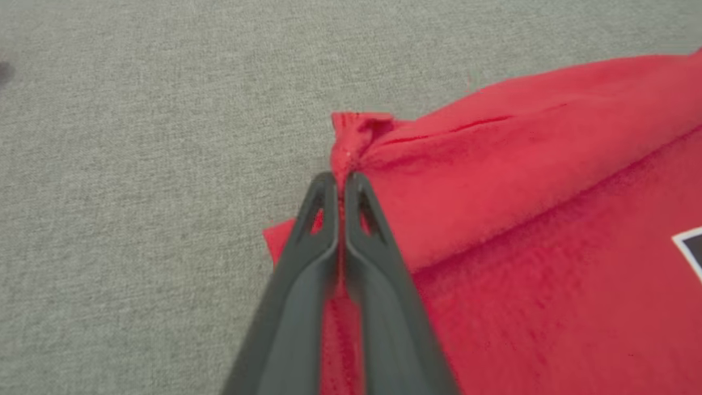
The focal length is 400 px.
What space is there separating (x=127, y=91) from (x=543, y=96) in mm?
189

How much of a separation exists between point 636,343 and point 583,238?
0.036m

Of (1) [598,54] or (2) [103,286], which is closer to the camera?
(2) [103,286]

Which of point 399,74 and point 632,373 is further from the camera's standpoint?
point 399,74

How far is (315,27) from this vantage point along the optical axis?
0.679ft

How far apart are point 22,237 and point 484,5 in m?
0.250

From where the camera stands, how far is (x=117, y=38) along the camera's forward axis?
0.202 m

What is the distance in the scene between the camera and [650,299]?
0.449ft

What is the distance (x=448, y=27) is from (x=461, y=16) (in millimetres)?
15

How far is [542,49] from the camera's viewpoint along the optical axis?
7.80 inches

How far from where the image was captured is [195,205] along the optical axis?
14.7 cm

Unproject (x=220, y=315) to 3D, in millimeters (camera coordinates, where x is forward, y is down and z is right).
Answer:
(128, 38, -42)

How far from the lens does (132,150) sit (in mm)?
159

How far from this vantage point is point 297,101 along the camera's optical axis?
175mm

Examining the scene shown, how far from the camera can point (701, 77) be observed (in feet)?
0.561

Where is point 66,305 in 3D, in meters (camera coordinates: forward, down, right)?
(0.127, 0.036, -0.095)

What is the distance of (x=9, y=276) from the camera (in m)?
0.131

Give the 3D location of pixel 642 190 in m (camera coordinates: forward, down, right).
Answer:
(0.158, -0.003, 0.113)

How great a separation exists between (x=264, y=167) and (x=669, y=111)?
16.6cm

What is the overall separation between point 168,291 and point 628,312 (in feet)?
0.495

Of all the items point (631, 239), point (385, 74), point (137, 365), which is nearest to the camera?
point (137, 365)

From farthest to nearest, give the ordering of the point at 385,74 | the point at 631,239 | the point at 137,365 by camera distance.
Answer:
the point at 385,74
the point at 631,239
the point at 137,365

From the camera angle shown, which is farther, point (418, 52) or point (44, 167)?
point (418, 52)
